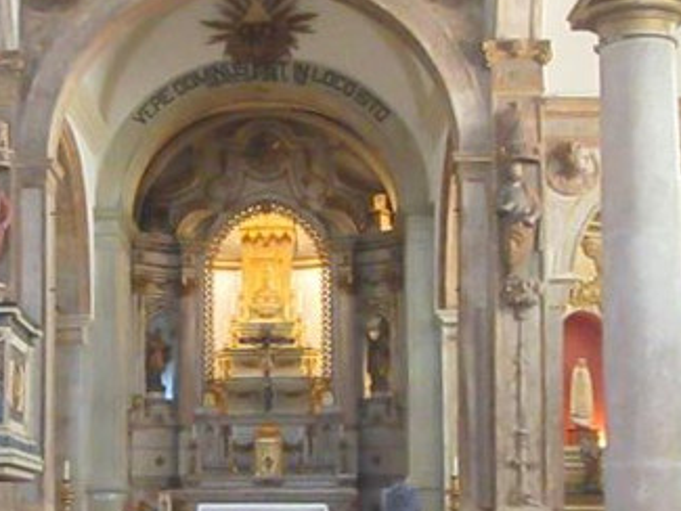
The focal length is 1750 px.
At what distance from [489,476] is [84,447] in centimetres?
735

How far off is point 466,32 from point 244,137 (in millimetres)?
8407

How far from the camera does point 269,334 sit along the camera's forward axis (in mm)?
22951

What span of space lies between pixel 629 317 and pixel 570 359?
12192mm

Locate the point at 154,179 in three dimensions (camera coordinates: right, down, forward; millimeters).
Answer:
(-2462, -1008, 23036)

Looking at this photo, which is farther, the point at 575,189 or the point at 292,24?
the point at 292,24

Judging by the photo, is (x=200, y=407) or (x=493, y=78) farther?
(x=200, y=407)

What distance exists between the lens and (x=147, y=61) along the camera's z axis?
19.9 meters

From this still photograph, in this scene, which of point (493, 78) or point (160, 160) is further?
point (160, 160)

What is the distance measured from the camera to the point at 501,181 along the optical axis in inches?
574

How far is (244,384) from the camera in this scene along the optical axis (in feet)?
74.8

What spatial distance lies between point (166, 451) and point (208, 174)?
371 cm

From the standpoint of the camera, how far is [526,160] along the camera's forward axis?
574 inches

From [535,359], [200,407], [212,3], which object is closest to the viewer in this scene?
[535,359]

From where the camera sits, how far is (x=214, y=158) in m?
23.2

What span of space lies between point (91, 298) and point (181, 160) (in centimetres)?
343

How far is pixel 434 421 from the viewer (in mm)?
20589

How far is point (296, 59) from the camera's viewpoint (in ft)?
66.8

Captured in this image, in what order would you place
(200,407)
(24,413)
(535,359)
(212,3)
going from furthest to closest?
1. (200,407)
2. (212,3)
3. (535,359)
4. (24,413)

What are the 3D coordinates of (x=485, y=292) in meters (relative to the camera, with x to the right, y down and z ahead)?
(1.20, 0.31, 14.69)

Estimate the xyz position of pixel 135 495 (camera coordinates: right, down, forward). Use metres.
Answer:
(-2.60, 3.04, 22.01)

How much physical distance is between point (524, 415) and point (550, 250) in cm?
157

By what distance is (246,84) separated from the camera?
2077 cm
